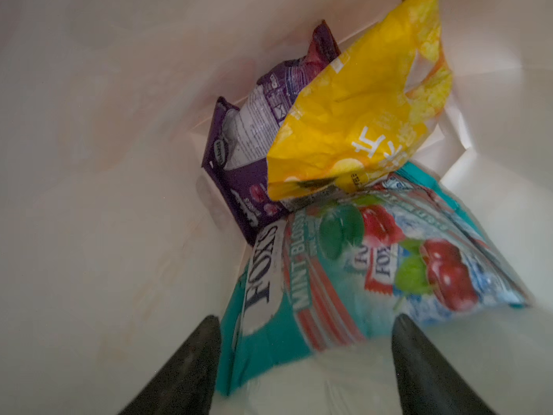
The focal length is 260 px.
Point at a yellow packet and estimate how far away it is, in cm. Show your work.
Location: (359, 117)
Edges: (327, 67), (421, 144)
Apparent span = sqrt((421 - 327)^2 + (144 - 67)^2) = 122 px
True span: about 7.1 cm
Distance = focal length * true span / apparent span = 260 * 7.1 / 122 = 15.1 cm
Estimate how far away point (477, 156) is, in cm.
21.4
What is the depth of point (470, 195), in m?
0.20
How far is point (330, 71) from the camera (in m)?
0.14
